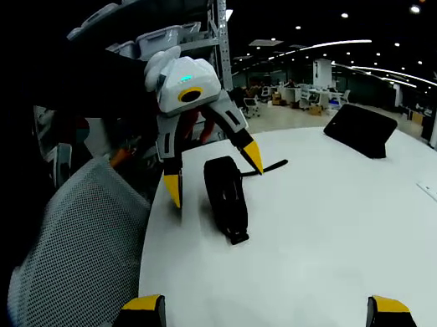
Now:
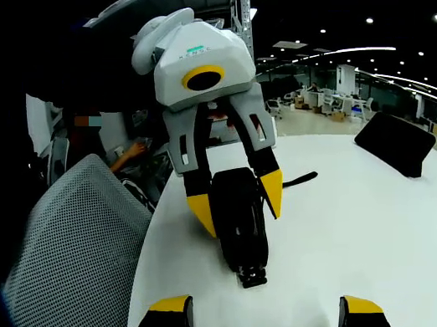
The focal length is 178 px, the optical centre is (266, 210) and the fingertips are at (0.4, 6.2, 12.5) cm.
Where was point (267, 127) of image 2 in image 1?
[239, 118]
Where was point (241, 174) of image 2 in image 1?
[224, 160]
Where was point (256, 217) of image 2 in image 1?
[237, 190]
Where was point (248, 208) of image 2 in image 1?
[231, 183]
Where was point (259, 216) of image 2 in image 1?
[239, 189]
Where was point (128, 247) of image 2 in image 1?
[132, 237]
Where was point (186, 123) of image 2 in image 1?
[171, 124]
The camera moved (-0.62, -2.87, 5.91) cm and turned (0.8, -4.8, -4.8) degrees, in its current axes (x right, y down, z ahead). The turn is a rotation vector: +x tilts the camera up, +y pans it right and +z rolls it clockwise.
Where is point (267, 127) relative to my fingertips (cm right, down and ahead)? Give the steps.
In image 1: (239, 118)
Lens distortion: too large to triangulate
Depth by eye ≈ 14.5 cm
Right of the camera ≈ 0.1 cm
Down from the camera ≈ -7.3 cm
Offset = (right, down, depth) - fingertips = (0.1, -7.3, 14.5) - (0.4, 6.2, 12.5) = (-0.3, -13.5, 2.0) cm
Is that point where the fingertips would close? no
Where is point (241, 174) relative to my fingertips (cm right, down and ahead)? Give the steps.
In image 1: (224, 160)
Lens distortion: too large to triangulate
Depth by eye ≈ 16.8 cm
Right of the camera = (x - centre x) * depth / focal length = (241 - 266) * 16.8 / 178 = -2.4 cm
Down from the camera = (y - centre y) * depth / focal length = (174 - 210) * 16.8 / 178 = -3.4 cm
Offset = (right, down, depth) - fingertips = (-2.4, -3.4, 16.8) - (0.4, 6.2, 12.5) = (-2.8, -9.6, 4.3) cm
Is that point where the fingertips would close? no
